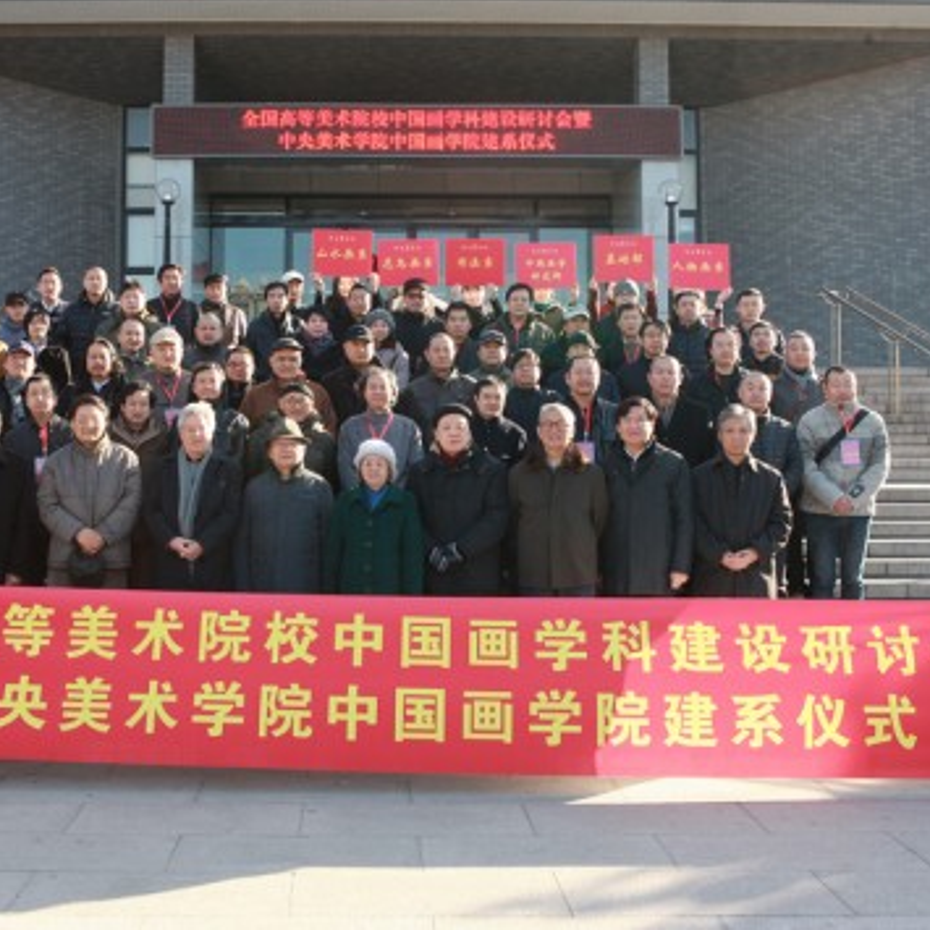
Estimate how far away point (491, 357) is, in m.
7.898
